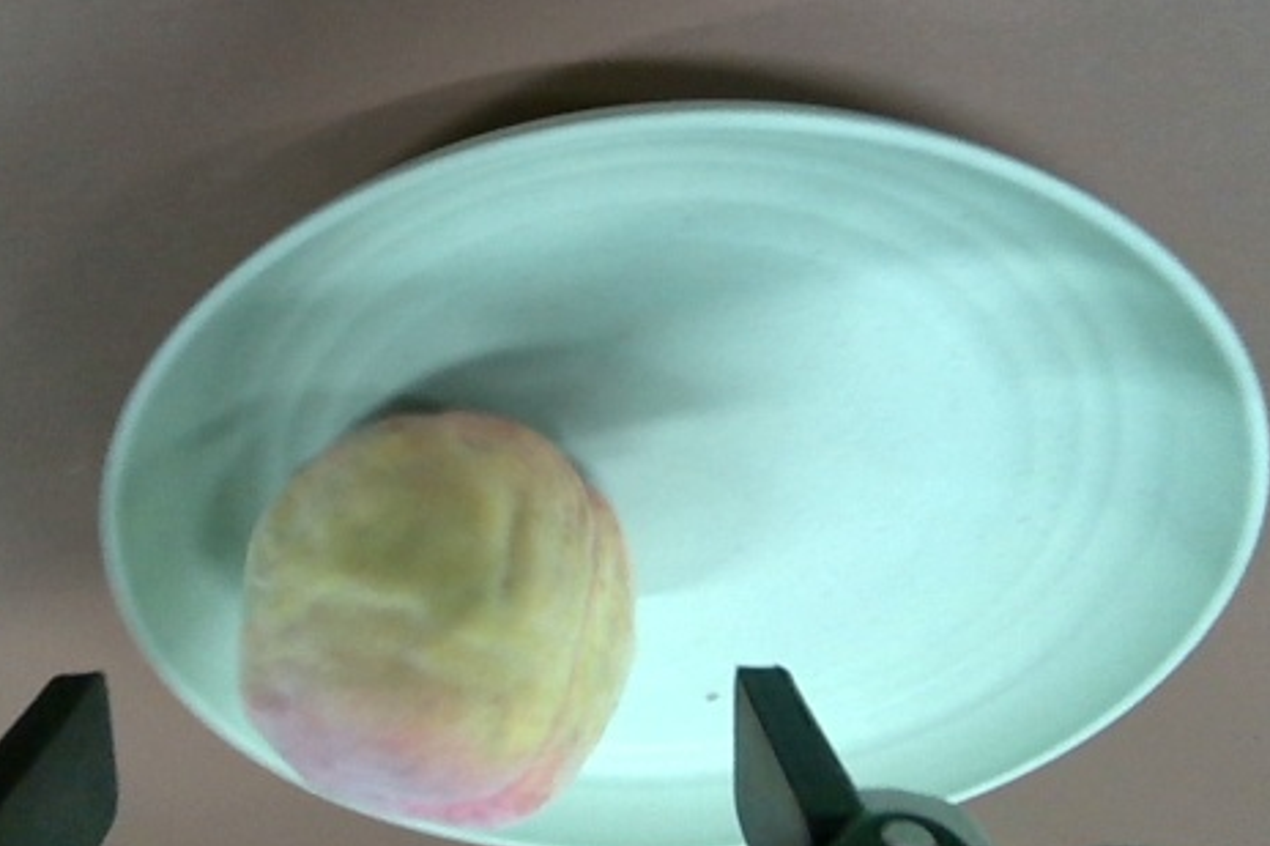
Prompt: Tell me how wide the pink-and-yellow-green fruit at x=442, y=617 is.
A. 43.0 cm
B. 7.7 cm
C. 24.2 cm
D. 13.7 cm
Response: B

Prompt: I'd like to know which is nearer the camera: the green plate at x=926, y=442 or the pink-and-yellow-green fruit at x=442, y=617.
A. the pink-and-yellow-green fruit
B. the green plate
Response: A

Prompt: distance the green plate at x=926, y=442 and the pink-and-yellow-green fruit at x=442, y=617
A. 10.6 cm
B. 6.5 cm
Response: A

